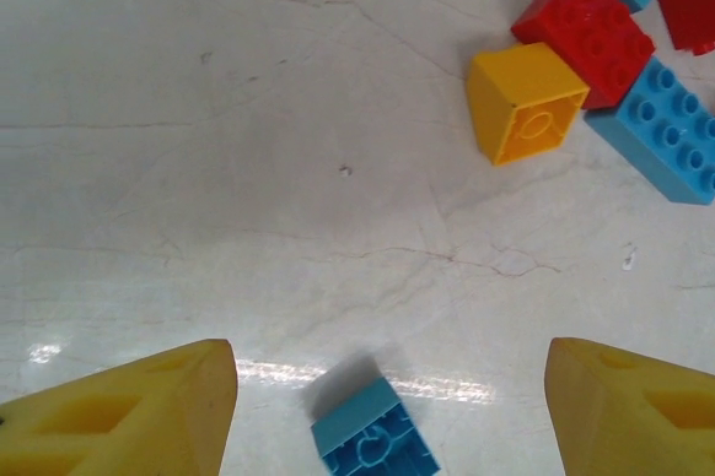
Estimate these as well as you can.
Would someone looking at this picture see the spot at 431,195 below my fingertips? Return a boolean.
false
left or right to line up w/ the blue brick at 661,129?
right
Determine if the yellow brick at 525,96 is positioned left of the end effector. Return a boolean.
false
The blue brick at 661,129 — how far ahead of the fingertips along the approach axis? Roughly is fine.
11 cm
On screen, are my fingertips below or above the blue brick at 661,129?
below
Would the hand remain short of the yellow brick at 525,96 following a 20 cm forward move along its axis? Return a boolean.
false
